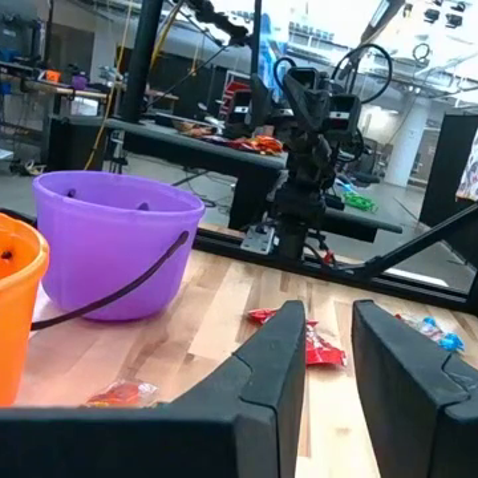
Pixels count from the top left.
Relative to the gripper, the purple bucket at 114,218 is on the left.
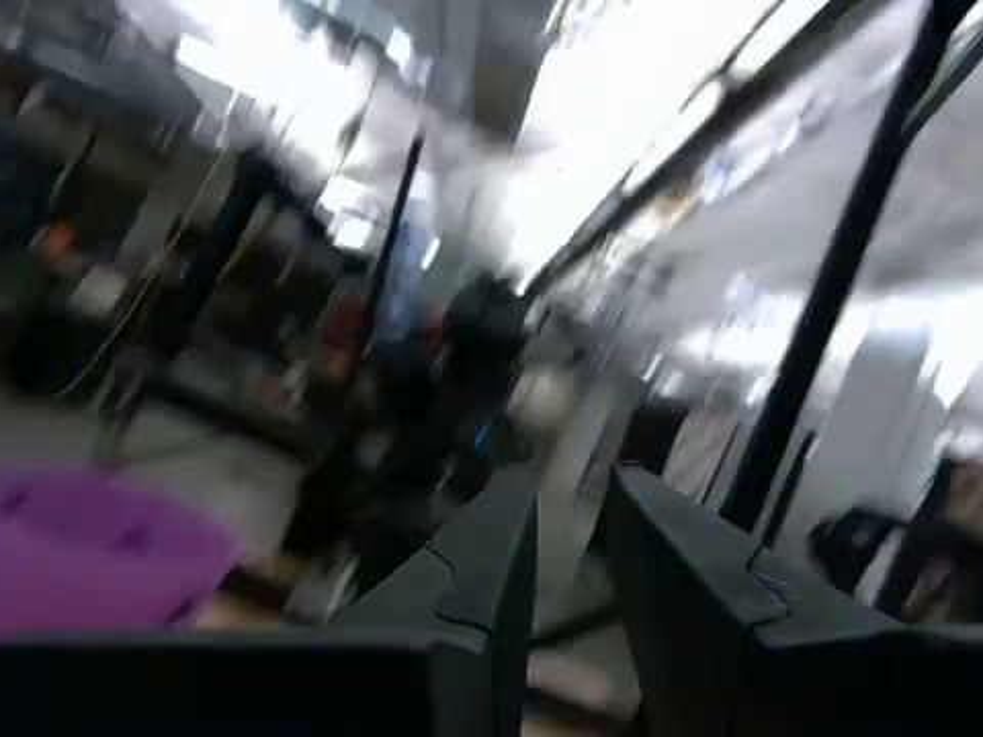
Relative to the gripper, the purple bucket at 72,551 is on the left.
